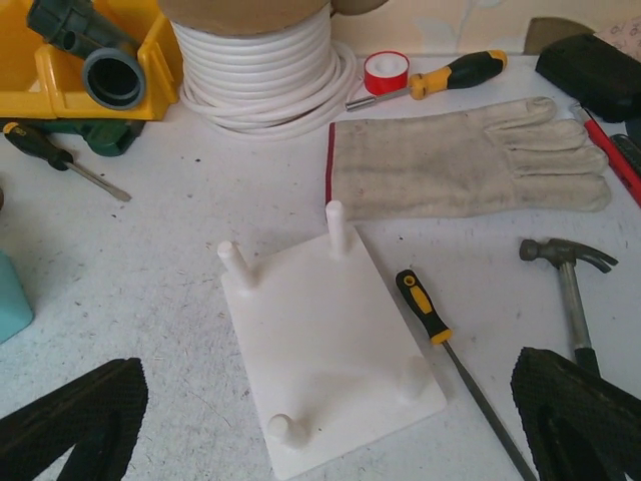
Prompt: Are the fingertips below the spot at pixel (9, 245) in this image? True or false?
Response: true

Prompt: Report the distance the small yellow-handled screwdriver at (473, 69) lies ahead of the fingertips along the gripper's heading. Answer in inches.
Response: 15.2 in

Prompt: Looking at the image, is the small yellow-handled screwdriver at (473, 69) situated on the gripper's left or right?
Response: right

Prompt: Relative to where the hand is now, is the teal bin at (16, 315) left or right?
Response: left

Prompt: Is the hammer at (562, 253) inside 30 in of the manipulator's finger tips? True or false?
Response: true

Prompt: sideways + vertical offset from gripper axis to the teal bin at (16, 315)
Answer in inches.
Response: left 9.9 in, down 5.0 in

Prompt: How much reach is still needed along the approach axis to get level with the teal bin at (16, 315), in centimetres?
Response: 17.9 cm

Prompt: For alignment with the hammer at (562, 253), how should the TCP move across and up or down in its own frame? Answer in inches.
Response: right 7.3 in, down 2.9 in

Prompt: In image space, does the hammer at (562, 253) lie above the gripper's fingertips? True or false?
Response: true

